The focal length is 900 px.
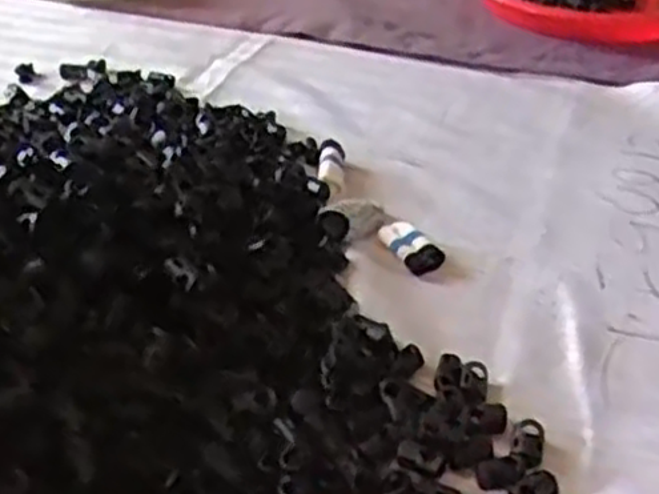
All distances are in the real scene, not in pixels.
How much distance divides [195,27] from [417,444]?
50.0cm

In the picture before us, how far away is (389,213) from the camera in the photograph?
0.545 metres

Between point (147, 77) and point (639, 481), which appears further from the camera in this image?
point (147, 77)

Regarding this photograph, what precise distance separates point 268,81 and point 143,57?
0.112 metres

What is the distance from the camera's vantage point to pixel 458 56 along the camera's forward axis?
0.694 m

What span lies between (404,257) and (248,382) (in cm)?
14.0

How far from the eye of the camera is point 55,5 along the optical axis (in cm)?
82.2

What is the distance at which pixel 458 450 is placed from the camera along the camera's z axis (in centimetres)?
38.3

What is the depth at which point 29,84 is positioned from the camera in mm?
697

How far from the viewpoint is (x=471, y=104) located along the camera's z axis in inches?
25.80

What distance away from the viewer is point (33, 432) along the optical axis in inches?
14.35

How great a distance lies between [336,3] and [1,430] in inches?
20.40

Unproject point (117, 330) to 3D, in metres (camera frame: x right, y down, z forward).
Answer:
(-0.089, 0.035, 0.396)

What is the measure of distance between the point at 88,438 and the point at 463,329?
188mm

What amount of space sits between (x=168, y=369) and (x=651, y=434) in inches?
8.42

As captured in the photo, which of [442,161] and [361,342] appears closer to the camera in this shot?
[361,342]

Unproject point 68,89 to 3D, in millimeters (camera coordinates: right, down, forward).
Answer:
(-191, -116, 683)

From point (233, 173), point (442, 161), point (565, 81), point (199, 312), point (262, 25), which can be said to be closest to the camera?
point (199, 312)

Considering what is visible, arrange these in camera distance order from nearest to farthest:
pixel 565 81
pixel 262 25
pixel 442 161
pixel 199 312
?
1. pixel 199 312
2. pixel 442 161
3. pixel 565 81
4. pixel 262 25

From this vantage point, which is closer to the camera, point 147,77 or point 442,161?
point 442,161

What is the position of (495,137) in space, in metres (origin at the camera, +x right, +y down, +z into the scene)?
(0.114, -0.075, 0.609)

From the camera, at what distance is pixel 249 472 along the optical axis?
1.235 ft

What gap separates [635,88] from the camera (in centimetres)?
63.2
